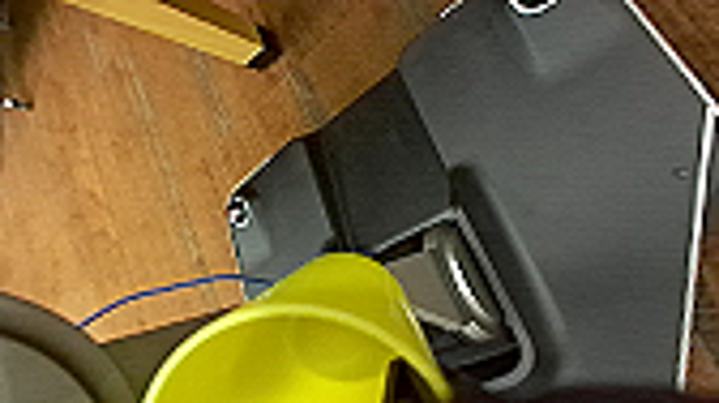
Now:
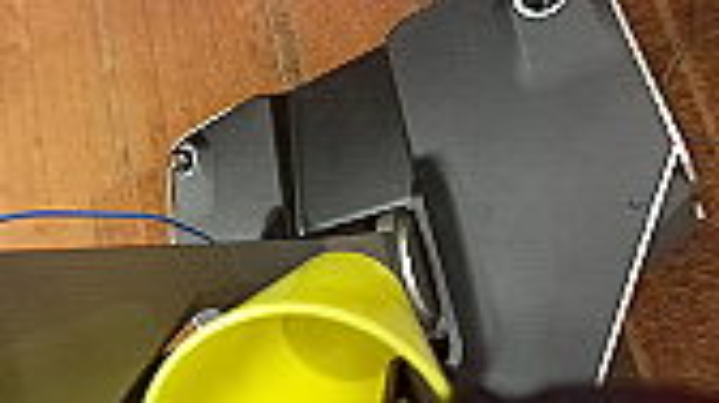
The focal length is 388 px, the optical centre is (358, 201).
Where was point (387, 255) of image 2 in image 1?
[438, 271]
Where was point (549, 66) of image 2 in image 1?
[561, 55]
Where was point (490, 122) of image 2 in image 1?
[513, 121]
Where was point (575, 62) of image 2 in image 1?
[586, 46]
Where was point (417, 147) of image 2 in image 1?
[447, 160]
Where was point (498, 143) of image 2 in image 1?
[526, 140]
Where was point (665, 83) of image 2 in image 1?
[695, 34]
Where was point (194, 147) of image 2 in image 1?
[245, 198]
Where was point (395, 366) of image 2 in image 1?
on the gripper
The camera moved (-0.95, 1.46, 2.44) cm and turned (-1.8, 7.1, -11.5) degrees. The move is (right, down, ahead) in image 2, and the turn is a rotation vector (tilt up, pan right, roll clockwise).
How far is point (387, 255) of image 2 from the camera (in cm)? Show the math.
In image 1: (438, 271)
Lens distortion: small
With the camera's turn undone = (438, 271) rotated by (1.8, -7.1, 11.5) degrees = (375, 267)
Parallax in x = 375 − 387 = -12 px
Pixels from centre = 375 − 358 = 17 px
Depth = (focal length × move right − pixels from centre × move ahead) / parallax = (388 × (-0.95) − 17 × 2.44) / (-12) = (-368.6 − 41.48) / (-12) = -410.08 / (-12) = 34.2 cm
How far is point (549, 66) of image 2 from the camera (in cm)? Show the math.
In image 1: (561, 55)
Lens distortion: small
With the camera's turn undone = (561, 55) rotated by (1.8, -7.1, 11.5) degrees = (530, 87)
Parallax in y = 87 − 66 = 21 px
Pixels from centre = 87 − 201 = -114 px
Depth = (focal length × move down − pixels from centre × move ahead) / parallax = (388 × 1.46 − (-114) × 2.44) / 21 = (566.48 − (-278.16)) / 21 = 844.64 / 21 = 40.2 cm
